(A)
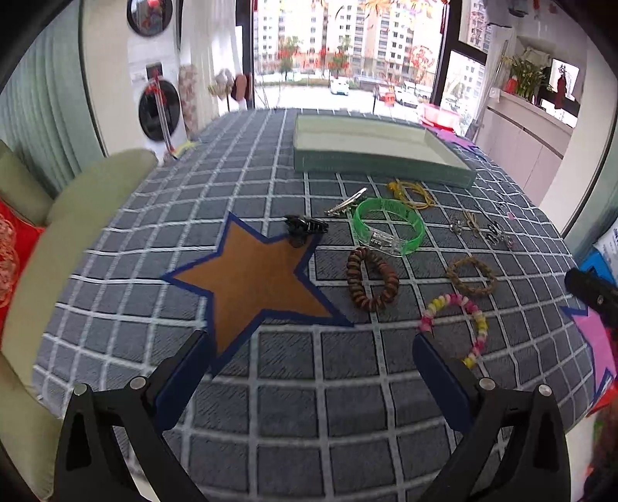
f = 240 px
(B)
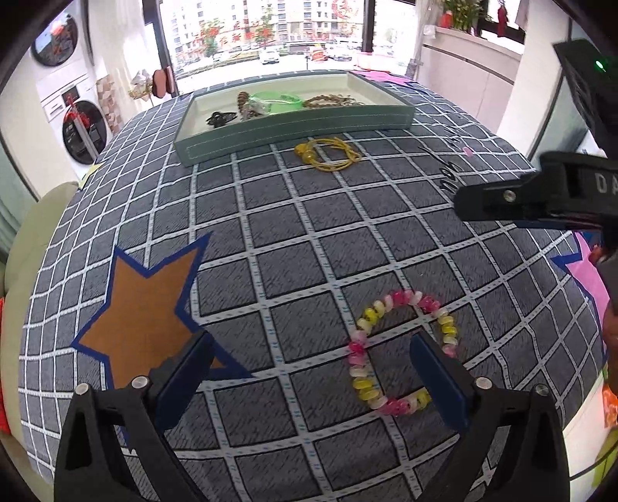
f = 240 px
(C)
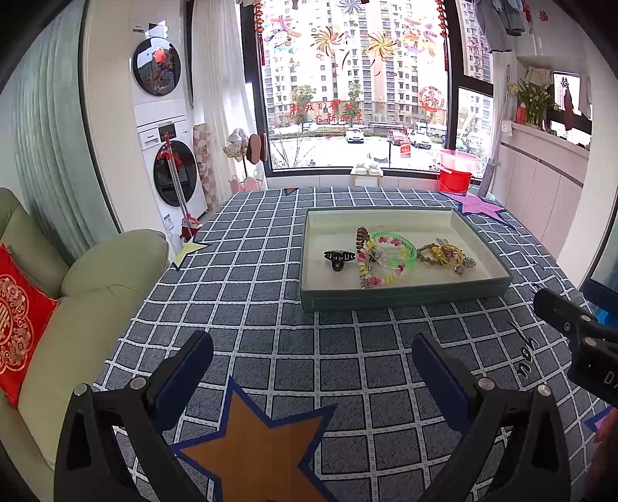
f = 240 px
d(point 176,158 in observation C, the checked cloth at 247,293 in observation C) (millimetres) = 1625
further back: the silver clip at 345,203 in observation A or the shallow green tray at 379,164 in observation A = shallow green tray
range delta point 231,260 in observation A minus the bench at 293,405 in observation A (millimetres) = 72
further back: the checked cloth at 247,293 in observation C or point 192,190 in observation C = point 192,190 in observation C
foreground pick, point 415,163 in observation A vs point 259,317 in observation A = point 259,317 in observation A
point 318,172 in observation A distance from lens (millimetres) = 303
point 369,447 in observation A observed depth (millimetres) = 109
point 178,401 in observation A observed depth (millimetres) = 66
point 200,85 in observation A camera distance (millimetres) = 1374
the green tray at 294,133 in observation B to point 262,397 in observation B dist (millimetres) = 243
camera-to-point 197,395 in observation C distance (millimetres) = 187
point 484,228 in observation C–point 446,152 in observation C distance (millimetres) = 1721
